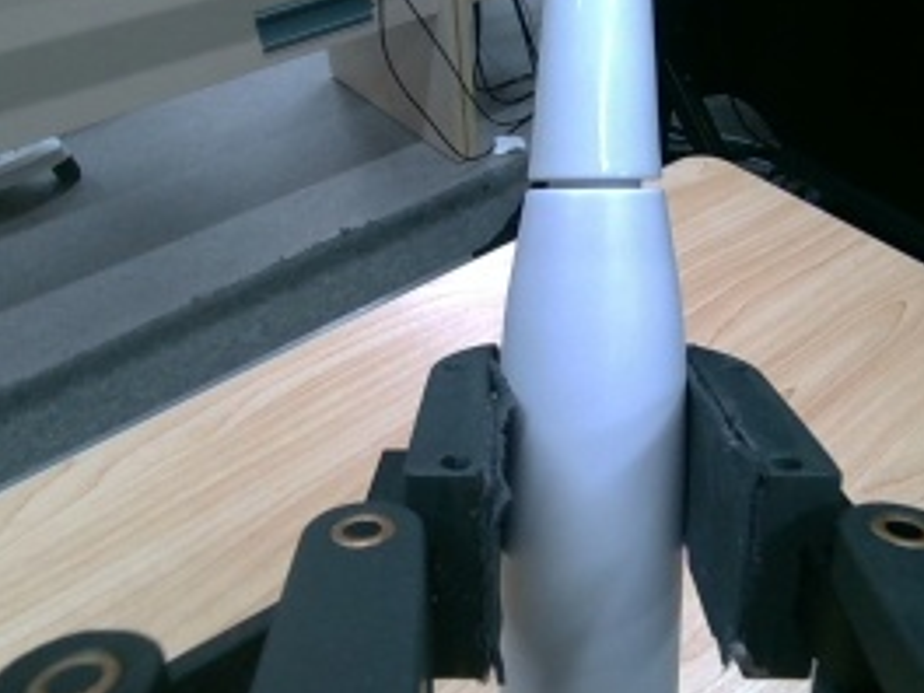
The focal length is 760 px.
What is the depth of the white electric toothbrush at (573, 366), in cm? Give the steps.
Real span ≈ 2.2 cm
Opposite edges: (505, 366), (683, 368)
Apparent span = √((683 - 505)² + (368 - 366)²) = 178 px
Depth = focal length × real span / apparent span = 760 × 2.2 / 178 = 9.4 cm
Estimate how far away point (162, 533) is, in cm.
32.2
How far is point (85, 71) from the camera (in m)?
1.128
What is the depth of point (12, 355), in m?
1.298
